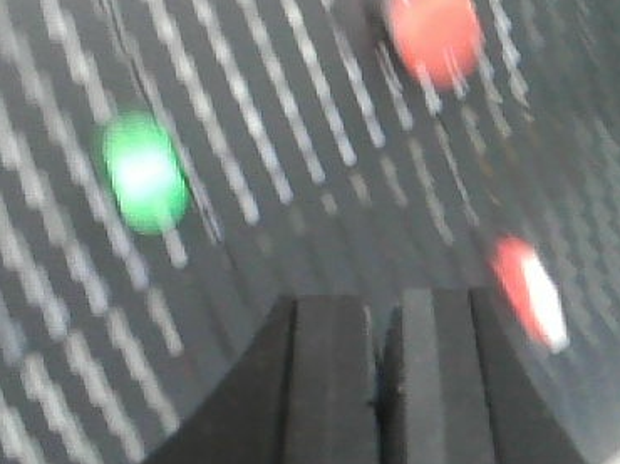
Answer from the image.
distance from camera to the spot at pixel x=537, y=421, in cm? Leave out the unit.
8
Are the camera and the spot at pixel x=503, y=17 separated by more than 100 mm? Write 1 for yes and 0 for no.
1
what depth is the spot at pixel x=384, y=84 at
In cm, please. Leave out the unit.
35
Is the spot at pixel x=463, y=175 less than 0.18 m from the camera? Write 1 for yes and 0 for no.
0
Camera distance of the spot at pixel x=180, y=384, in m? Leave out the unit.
0.34
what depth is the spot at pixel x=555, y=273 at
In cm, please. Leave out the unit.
43
